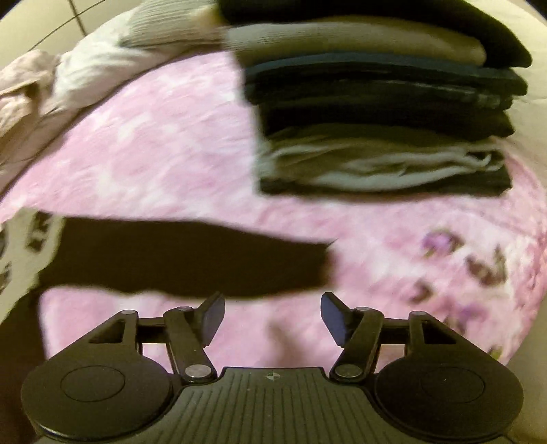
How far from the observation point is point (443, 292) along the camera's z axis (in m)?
0.217

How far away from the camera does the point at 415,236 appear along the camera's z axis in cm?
23.4

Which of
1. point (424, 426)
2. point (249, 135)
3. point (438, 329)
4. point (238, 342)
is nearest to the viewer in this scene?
point (424, 426)

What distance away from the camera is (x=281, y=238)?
0.833 ft

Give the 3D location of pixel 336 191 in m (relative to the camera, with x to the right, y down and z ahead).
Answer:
(0.073, -0.058, 0.266)

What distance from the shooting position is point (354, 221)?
10.01 inches

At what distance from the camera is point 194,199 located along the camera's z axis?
286 mm

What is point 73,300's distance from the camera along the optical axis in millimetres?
246

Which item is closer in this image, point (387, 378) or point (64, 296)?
point (387, 378)

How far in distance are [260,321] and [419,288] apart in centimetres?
16.3

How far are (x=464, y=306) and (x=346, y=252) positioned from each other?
149mm

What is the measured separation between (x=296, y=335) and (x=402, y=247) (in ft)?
0.454

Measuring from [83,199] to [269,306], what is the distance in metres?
0.311

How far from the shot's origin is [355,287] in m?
0.232

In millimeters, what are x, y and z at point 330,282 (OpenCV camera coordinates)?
(58, 35, 235)

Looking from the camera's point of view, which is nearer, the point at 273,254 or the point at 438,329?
the point at 438,329

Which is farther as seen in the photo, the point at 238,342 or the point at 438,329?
the point at 238,342

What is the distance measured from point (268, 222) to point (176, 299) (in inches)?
4.86

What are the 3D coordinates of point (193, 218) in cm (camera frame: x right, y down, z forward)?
(-8.4, -3.0, 27.4)

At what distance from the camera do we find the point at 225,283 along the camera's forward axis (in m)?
0.239

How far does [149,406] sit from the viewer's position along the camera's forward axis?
0.142 ft

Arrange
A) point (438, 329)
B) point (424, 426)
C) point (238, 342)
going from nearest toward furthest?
point (424, 426) < point (438, 329) < point (238, 342)

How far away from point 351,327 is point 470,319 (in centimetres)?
21.9
